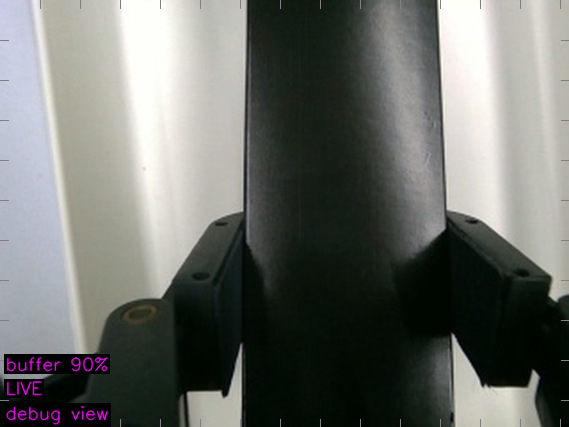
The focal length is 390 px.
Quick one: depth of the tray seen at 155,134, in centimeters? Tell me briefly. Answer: Around 15.7 cm.
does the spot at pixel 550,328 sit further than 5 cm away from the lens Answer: yes
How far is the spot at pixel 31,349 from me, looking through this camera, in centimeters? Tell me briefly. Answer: Roughly 15.9 cm from the viewpoint.
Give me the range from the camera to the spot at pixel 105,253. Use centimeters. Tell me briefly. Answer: I'd estimate 15.8 cm.
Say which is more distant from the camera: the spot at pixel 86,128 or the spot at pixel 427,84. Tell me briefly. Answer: The more distant is the spot at pixel 86,128.
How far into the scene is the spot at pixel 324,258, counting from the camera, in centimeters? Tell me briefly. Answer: Roughly 8.6 cm from the viewpoint.
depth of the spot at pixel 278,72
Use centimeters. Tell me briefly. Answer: That's 9.1 cm.
